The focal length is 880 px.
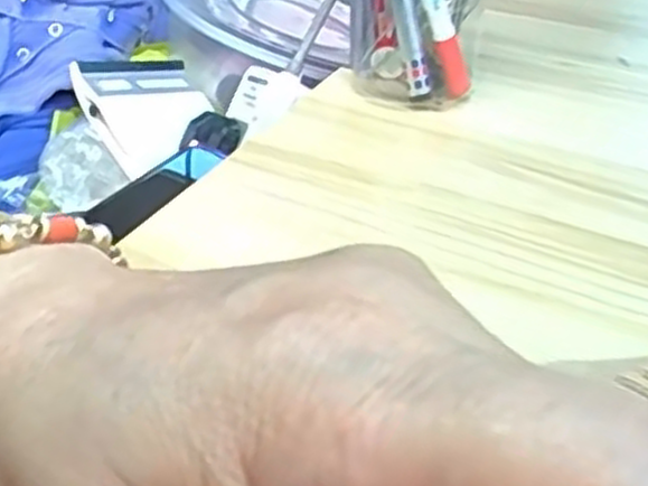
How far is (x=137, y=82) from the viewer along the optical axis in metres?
0.654

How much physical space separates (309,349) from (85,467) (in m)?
0.034

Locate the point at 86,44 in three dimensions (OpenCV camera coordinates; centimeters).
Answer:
(-19.1, -16.0, 68.5)

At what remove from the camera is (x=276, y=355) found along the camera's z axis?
0.351 feet

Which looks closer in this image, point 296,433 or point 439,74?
point 296,433

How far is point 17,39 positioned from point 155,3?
0.127m

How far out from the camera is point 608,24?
72.3 cm

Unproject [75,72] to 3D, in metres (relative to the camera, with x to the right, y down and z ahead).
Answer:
(-0.176, -0.121, 0.603)

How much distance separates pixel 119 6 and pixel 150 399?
648mm

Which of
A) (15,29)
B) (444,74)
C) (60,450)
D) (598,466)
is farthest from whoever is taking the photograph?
(15,29)

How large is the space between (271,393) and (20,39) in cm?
64.4

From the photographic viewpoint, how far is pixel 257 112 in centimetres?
60.7

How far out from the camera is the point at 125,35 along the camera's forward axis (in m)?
0.711

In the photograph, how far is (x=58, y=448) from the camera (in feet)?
0.380

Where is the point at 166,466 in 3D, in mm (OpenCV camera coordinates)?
(-20, 28, 109)

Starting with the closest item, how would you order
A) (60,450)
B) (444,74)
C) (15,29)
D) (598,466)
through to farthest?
(598,466) < (60,450) < (444,74) < (15,29)

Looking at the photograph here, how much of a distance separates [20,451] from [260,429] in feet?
0.126

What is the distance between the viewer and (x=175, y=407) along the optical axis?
0.359 ft

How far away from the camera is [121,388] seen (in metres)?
0.114

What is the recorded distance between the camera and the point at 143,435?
11.0cm

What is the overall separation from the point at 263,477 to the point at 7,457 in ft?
0.133

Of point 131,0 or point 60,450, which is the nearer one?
point 60,450

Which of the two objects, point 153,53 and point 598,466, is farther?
point 153,53
